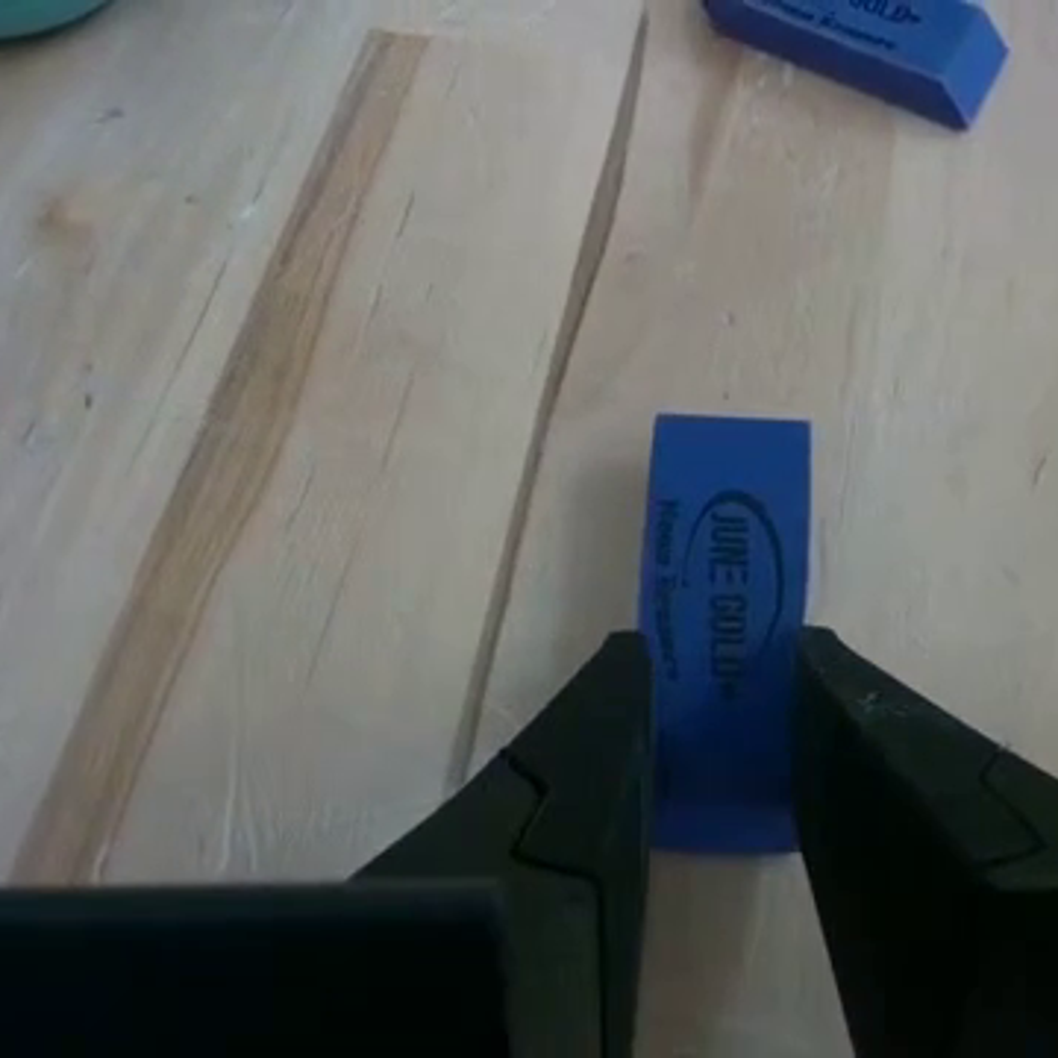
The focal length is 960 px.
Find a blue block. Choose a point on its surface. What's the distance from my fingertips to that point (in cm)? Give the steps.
Where the fingertips would meet: at (735, 685), depth ≈ 10.9 cm
Blue block: at (730, 465), depth ≈ 10.5 cm
Ahead = object depth − fingertip depth = 10.5 − 10.9 = -0.4 cm
Right of the fingertips ≈ -0.1 cm
Down from the fingertips ≈ -2.5 cm
Distance = √(ahead² + right² + down²) = √((-0.4)² + (-0.1)² + (-2.5)²) = 2.5 cm
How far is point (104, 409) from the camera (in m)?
0.115
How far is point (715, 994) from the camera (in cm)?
9.3
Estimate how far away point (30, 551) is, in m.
0.108
